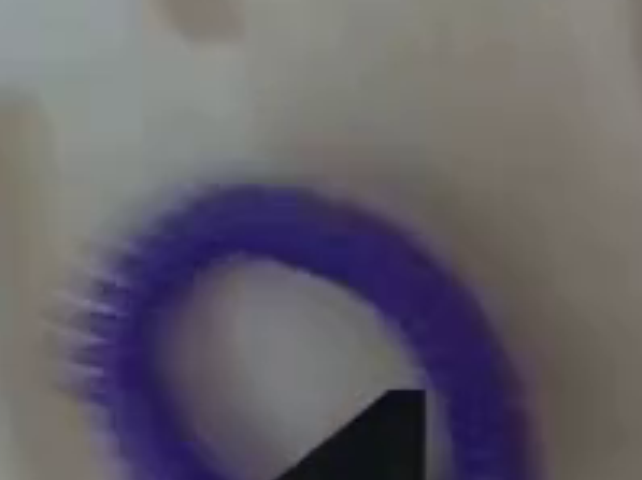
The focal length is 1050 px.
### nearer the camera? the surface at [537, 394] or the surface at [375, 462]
surface at [375, 462]

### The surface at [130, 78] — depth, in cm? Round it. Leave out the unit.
13

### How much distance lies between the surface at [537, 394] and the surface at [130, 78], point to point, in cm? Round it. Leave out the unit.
6

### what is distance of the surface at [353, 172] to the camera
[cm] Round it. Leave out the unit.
12

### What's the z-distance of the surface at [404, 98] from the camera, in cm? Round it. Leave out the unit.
12

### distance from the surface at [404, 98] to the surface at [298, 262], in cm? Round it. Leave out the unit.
2

